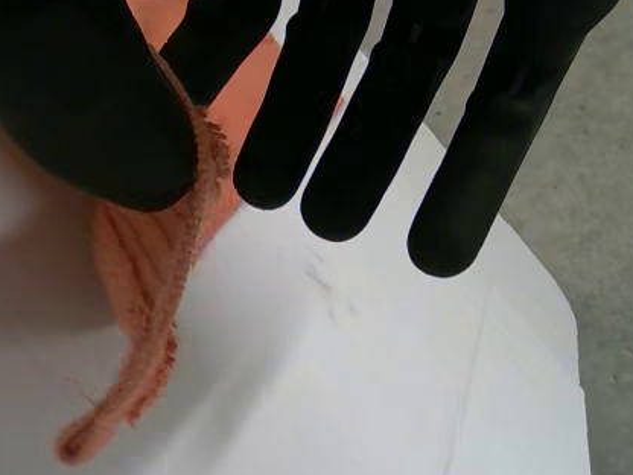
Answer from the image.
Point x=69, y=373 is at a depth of 179 mm.
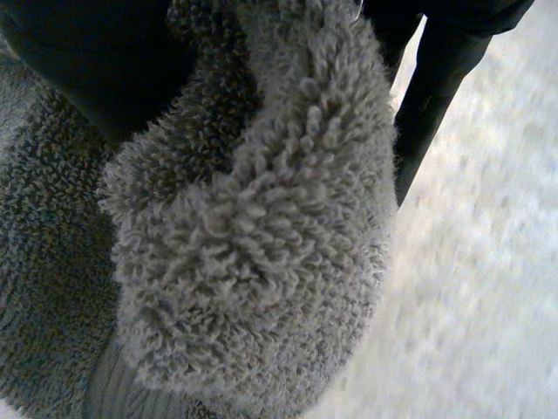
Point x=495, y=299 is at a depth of 542 mm.
